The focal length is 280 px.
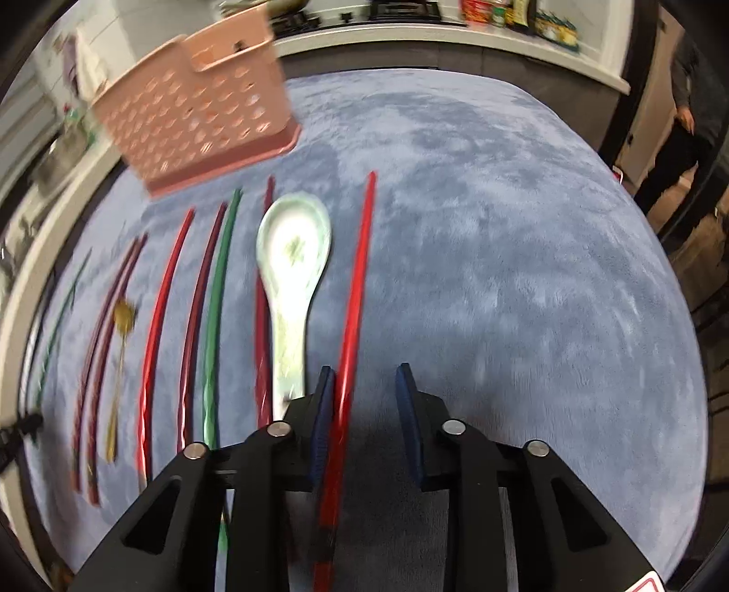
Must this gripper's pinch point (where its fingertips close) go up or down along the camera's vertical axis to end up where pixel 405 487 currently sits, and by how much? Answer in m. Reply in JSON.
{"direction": "down", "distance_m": 0.037}

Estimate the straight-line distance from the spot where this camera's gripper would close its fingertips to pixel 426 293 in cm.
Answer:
5.1

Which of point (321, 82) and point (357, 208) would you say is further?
point (321, 82)

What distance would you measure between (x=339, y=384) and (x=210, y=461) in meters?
0.066

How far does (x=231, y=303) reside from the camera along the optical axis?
147mm

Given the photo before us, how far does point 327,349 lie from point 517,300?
0.314 ft

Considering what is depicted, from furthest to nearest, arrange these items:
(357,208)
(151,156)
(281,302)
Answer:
1. (151,156)
2. (357,208)
3. (281,302)

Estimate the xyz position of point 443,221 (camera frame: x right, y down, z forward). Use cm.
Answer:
(4.4, -4.8, 15.1)

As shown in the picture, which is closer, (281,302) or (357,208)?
(281,302)

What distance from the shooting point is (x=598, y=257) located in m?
0.129

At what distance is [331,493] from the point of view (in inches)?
3.87

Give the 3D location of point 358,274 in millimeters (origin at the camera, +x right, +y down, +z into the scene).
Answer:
(-4, -16, 143)

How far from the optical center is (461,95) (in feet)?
0.795

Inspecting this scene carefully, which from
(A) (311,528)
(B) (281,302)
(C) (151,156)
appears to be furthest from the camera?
(C) (151,156)

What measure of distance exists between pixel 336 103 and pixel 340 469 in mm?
330

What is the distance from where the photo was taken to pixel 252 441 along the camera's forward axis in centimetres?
7.0

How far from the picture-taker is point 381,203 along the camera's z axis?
0.533 ft

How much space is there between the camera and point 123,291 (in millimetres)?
169

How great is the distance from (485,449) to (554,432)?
6.1 cm

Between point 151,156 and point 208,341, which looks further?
point 151,156

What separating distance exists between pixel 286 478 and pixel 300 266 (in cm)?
10.4

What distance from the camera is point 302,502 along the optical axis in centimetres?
9.9

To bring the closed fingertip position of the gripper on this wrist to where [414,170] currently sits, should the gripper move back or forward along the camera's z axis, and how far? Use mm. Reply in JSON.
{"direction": "forward", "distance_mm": 44}

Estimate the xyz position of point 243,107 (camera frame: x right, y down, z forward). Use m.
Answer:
(-0.099, -0.160, 0.169)

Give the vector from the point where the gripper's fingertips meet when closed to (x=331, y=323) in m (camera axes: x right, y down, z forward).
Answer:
(-0.018, -0.028, 0.004)

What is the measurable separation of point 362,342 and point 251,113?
0.664 feet

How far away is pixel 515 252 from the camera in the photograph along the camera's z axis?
137mm
